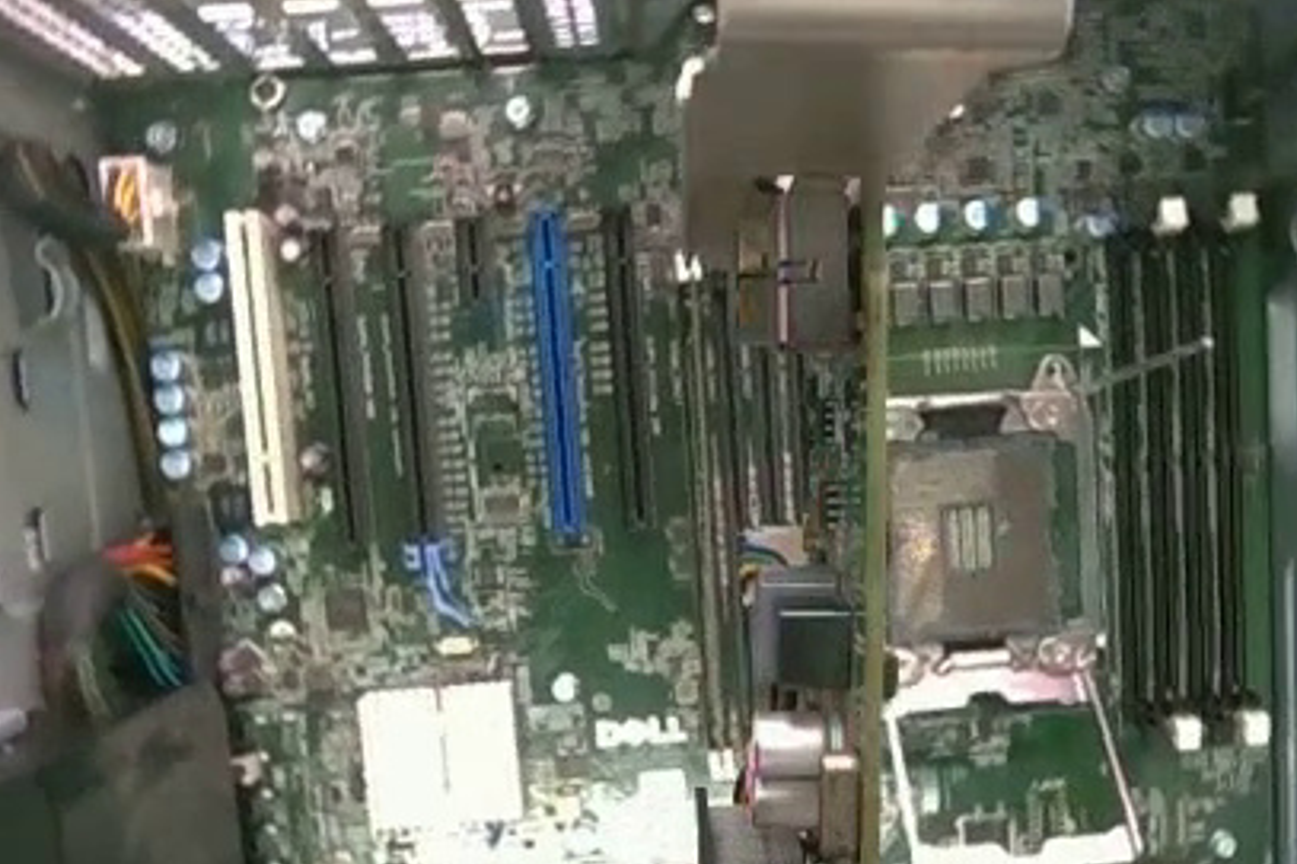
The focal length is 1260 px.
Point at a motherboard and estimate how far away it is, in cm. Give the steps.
Location: (447, 387)
Opposite edges: (225, 597), (1263, 455)
Size in pixels = sqrt((1263 - 225)^2 + (597 - 455)^2) = 1048 px
Actual size ≈ 30.5 cm
Distance from the camera = focal length * actual size / size in pixels = 1260 * 30.5 / 1048 = 36.7 cm
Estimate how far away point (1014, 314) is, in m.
0.36
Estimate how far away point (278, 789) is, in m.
0.37
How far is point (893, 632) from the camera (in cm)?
36.9
